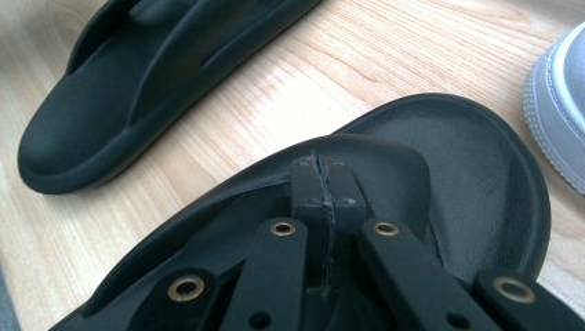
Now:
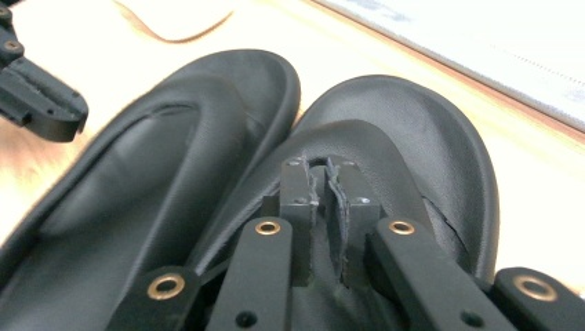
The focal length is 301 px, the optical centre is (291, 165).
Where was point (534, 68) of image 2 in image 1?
out of view
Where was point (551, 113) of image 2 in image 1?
out of view
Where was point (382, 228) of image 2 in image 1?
on the gripper
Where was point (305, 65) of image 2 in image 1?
out of view
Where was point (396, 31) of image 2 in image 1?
out of view
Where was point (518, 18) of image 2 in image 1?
out of view
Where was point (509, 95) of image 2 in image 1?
out of view
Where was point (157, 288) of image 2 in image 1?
on the gripper
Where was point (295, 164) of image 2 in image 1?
moved
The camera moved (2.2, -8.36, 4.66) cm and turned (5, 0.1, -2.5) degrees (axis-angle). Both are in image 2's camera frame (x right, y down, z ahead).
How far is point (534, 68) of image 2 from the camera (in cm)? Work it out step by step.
Match in image 1: out of view, so can't triangulate
Depth by eye ≈ 18.0 cm
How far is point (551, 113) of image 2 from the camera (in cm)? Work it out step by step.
Match in image 1: out of view, so can't triangulate
Depth by eye ≈ 16.4 cm
